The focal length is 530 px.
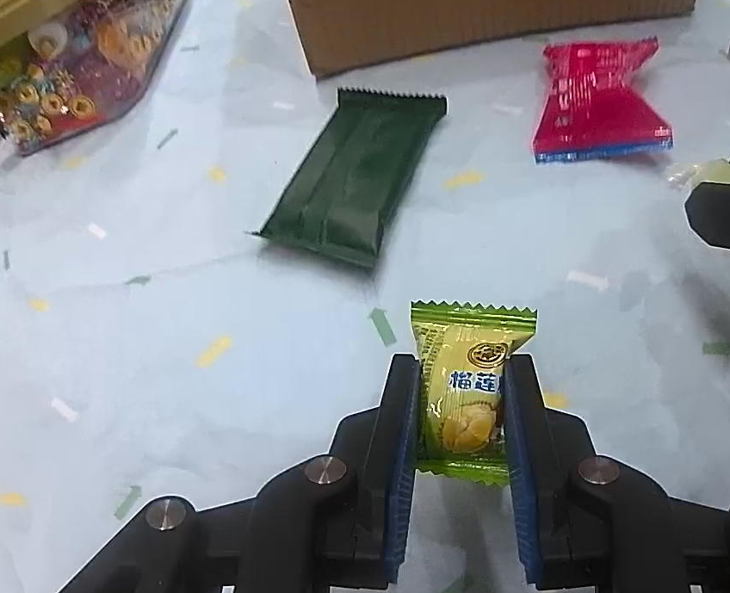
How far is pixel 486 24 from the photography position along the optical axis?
24.1 centimetres

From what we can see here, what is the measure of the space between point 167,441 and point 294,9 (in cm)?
19.6

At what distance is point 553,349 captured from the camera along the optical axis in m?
0.159

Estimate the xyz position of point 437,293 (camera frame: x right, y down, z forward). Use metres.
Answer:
(0.025, -0.001, 0.179)

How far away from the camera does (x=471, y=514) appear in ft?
0.455

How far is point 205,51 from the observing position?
31.0 centimetres

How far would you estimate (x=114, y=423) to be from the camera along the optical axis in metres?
0.181

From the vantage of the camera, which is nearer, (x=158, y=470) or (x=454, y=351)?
(x=454, y=351)

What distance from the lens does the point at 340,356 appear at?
0.175 meters

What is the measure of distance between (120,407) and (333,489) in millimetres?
138

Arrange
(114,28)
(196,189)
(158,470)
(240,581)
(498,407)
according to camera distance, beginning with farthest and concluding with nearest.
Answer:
1. (114,28)
2. (196,189)
3. (158,470)
4. (498,407)
5. (240,581)

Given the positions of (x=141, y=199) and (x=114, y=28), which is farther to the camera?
(x=114, y=28)

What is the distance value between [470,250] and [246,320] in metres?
0.085

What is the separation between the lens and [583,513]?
71 millimetres

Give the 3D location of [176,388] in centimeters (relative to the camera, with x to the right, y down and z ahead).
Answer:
(-6.9, 3.4, 18.3)

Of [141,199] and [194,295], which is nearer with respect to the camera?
[194,295]

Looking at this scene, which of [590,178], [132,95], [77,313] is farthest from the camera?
[132,95]

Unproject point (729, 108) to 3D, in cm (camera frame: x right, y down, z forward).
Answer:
(16.8, -8.6, 19.3)

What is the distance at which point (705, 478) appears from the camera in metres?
0.124

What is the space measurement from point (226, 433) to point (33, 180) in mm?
228

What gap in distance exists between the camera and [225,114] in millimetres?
264

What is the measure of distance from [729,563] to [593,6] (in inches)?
10.74

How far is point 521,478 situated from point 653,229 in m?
0.132
